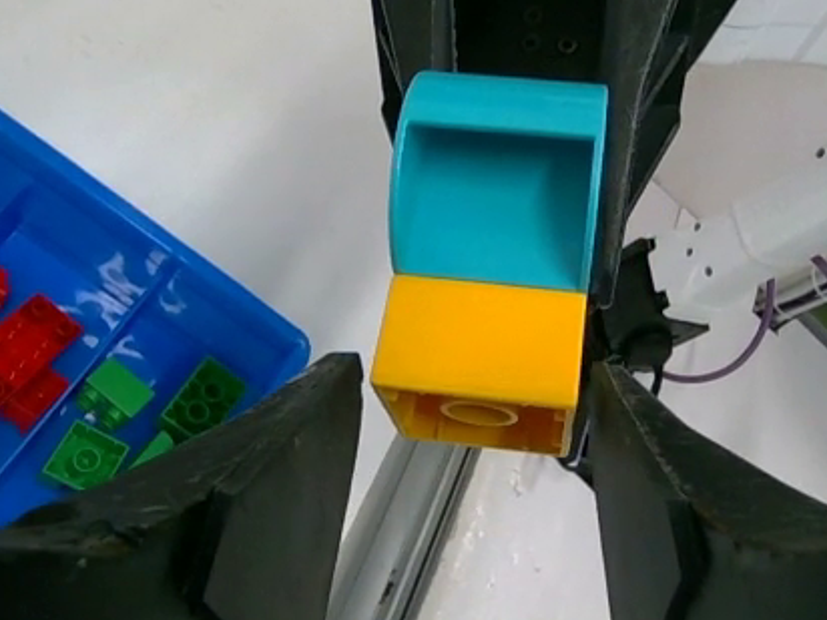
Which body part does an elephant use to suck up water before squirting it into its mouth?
An elephant uses its trunk.
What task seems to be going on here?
A gripper seems to be handling toy building bricks, perhaps sorting or stacking them.
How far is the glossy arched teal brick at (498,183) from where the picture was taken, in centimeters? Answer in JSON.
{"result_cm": 12.8}
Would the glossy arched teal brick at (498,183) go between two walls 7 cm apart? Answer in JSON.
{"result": true}
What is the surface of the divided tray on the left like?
It is smooth and shiny, with bright reflections on it.
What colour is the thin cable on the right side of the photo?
Purple
